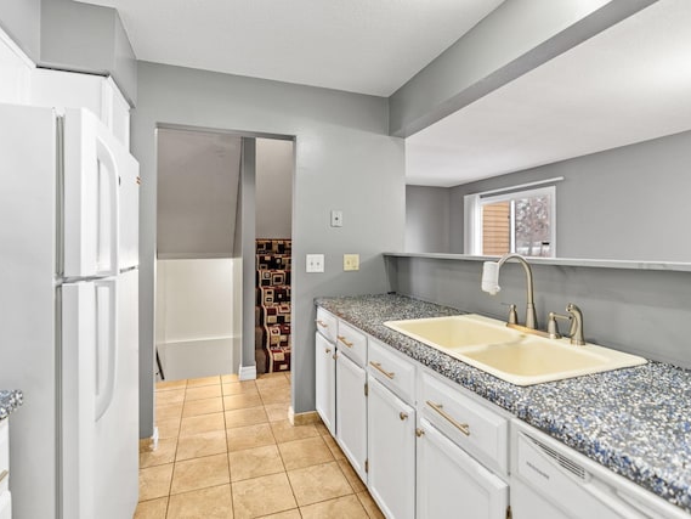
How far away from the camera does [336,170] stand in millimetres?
2545

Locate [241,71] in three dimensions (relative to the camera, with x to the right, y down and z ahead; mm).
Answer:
(-632, -1137, 2296)

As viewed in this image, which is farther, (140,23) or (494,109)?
(494,109)

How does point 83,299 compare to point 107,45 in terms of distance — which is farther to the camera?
point 107,45

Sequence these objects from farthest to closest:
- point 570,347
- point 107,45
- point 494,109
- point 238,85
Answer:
point 494,109 > point 238,85 > point 107,45 > point 570,347

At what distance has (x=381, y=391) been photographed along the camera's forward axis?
156 cm

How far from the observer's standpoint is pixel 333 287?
256 centimetres

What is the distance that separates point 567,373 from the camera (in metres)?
1.04

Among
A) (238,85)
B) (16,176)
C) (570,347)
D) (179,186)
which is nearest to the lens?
(16,176)

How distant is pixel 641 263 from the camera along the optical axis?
121 cm

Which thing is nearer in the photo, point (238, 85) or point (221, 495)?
point (221, 495)

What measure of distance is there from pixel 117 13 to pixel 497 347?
7.33 feet

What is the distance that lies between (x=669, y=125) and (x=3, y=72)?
4.32 m

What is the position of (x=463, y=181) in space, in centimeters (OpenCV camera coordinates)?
(179, -118, 581)

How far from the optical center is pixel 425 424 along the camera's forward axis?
125 centimetres

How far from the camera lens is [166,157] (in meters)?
3.46

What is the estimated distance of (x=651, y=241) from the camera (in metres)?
3.52

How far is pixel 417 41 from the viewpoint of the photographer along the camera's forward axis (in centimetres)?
199

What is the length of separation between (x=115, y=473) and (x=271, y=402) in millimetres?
1590

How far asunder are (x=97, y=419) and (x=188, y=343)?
3293 millimetres

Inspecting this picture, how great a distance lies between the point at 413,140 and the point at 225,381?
9.14 ft

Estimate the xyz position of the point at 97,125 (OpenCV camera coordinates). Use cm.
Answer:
(-72, -39, 110)

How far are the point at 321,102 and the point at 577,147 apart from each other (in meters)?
2.82
